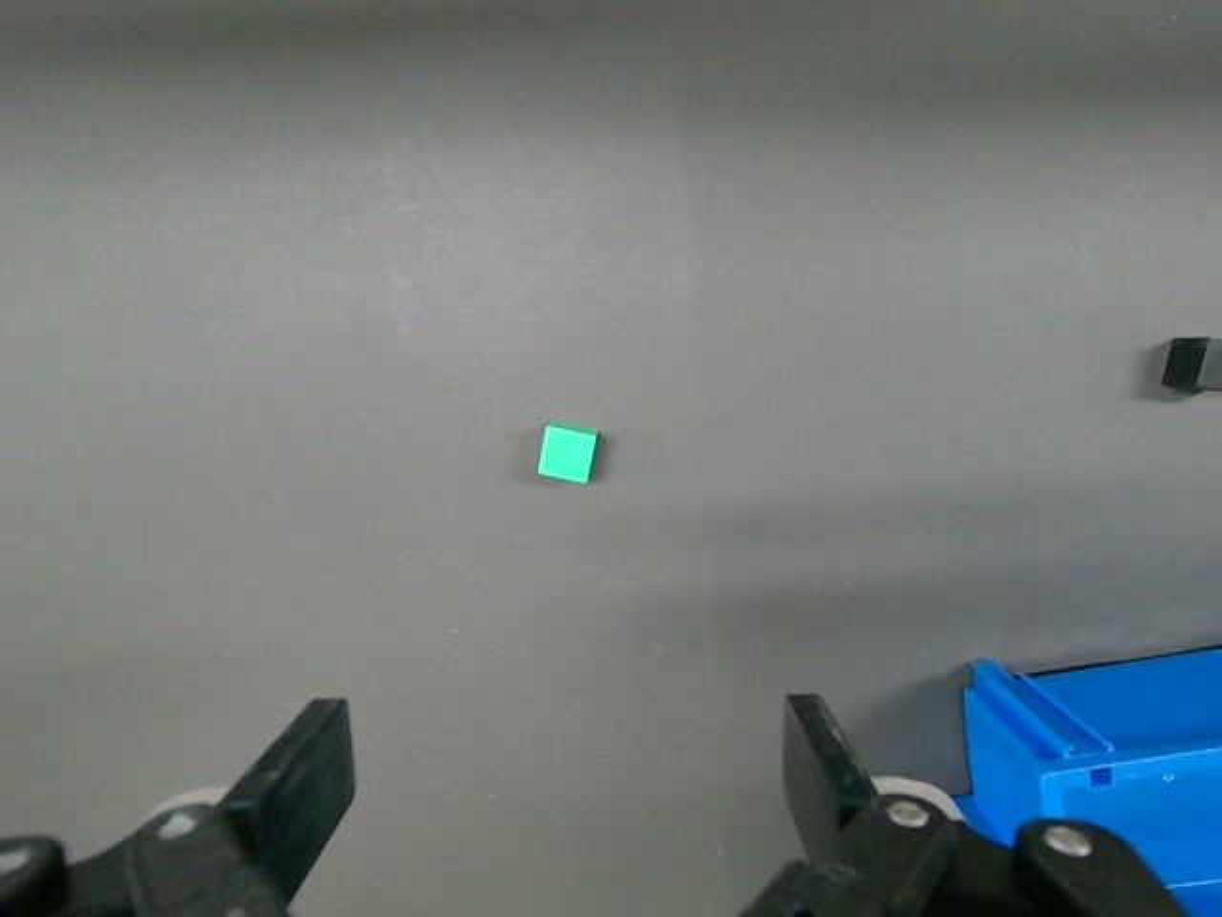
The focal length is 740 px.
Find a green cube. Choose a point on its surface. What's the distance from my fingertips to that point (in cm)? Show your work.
Where the fingertips would meet: pixel (570, 746), depth ≈ 16.4 cm
Green cube: pixel (566, 451), depth ≈ 52.8 cm
Ahead = object depth − fingertip depth = 52.8 − 16.4 = 36.4 cm
Right of the fingertips ≈ -2.6 cm
Down from the fingertips ≈ -7.3 cm
Straight-line distance = √(ahead² + right² + down²) = √(36.4² + (-2.6)² + (-7.3)²) = 37.2 cm
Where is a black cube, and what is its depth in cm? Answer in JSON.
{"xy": [1186, 363], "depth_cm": 53.4}
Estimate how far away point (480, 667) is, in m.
0.588
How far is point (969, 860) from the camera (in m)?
0.101
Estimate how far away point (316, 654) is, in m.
0.588
